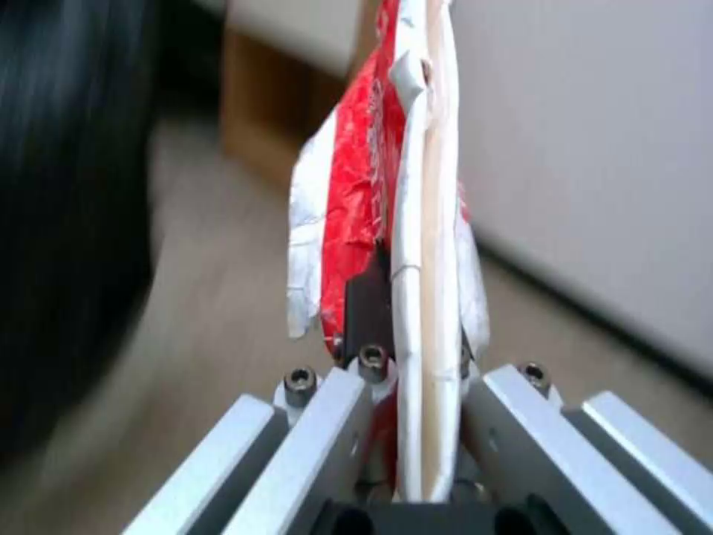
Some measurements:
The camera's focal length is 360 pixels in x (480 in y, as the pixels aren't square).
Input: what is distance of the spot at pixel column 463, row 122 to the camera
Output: 90.3 centimeters
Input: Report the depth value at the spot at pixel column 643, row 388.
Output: 69.6 centimeters
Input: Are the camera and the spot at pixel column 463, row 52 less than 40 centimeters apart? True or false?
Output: False
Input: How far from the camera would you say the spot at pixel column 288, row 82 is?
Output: 103.7 centimeters
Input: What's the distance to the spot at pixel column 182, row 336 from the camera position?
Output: 50.2 centimeters
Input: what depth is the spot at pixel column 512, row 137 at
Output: 84.3 centimeters
